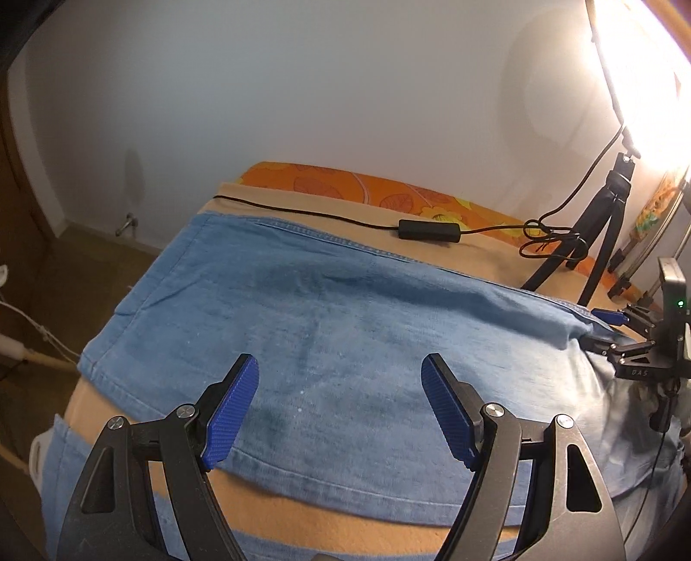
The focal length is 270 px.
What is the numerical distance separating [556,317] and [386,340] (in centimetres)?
16.7

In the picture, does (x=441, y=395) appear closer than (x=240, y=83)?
Yes

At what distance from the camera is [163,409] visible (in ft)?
0.434

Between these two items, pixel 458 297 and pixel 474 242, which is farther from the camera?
pixel 474 242

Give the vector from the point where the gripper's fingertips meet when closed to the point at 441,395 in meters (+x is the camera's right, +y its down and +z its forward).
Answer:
(0.037, 0.005, -0.043)

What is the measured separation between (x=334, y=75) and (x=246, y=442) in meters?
0.368

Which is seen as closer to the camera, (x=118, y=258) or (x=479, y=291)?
(x=479, y=291)

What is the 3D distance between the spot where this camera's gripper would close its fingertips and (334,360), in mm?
40

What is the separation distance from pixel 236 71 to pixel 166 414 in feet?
1.296

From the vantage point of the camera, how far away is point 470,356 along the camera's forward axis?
176 millimetres

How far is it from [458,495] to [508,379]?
98 millimetres

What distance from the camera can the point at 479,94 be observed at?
21.7 centimetres

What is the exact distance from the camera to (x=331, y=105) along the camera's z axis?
0.278m

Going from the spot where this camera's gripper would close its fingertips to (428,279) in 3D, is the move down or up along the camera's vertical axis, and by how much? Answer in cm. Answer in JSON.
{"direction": "up", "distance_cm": 4.1}

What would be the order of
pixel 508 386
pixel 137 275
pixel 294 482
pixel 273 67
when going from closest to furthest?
pixel 294 482, pixel 508 386, pixel 273 67, pixel 137 275

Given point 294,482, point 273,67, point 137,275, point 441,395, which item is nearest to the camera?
point 441,395

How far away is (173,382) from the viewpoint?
5.73 inches

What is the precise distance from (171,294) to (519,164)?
0.424m

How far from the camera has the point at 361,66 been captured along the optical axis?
229 mm

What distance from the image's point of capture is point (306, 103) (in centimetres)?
28.1

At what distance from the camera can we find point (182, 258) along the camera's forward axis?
0.704ft

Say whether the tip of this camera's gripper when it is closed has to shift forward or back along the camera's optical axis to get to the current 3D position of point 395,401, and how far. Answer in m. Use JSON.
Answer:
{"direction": "forward", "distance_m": 0.023}

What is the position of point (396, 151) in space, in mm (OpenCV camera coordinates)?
(71, -177, 309)

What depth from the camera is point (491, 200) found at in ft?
1.050

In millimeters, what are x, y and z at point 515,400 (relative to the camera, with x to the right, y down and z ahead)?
(131, 85, 156)

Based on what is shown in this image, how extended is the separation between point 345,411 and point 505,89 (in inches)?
14.27

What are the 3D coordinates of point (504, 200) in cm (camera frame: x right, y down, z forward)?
(23.2, -12.4, 31.4)
